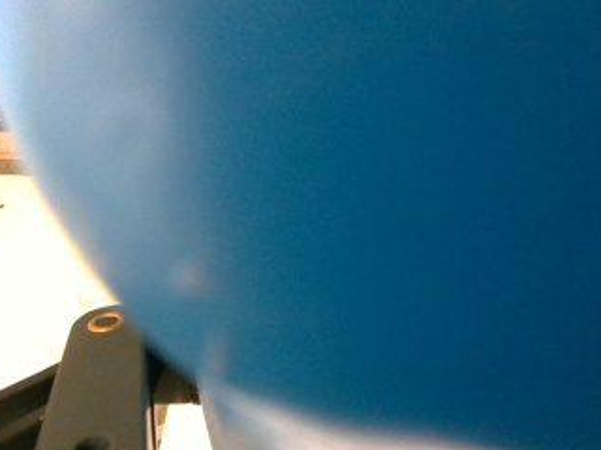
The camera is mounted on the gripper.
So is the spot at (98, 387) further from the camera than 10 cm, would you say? No.
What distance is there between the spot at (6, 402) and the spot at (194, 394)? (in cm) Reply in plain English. The direct distance between the spot at (6, 402) and the spot at (194, 394) works out to 3.2 cm.
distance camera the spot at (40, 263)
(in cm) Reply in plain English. From the lens, the spot at (40, 263) is about 80.6 cm away.
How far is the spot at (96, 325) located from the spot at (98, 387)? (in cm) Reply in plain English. The spot at (96, 325) and the spot at (98, 387) sit about 1.9 cm from each other.
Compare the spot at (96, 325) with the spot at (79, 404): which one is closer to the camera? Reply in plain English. Of the spot at (96, 325) and the spot at (79, 404), the camera is closer to the spot at (79, 404).
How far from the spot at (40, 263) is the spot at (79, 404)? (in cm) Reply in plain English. The straight-line distance between the spot at (79, 404) and the spot at (40, 263) is 90.3 cm.
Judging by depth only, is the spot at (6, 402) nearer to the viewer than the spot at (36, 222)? Yes.
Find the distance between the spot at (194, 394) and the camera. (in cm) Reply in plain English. The z-distance from the camera to the spot at (194, 394) is 8.0 cm.
